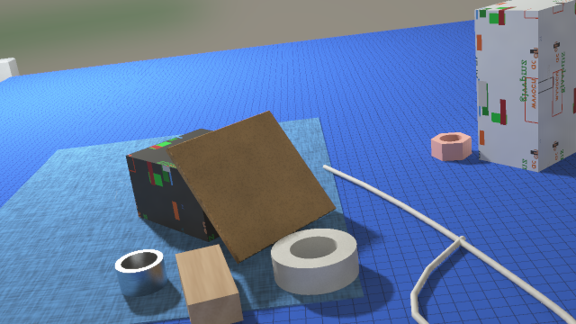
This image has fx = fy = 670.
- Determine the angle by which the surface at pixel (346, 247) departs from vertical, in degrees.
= 90
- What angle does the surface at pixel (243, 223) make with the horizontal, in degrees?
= 50
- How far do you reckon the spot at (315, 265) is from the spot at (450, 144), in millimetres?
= 249
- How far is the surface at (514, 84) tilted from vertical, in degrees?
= 0
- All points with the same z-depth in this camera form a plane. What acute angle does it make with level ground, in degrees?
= 71
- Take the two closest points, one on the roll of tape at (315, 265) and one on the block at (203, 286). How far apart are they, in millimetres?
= 29
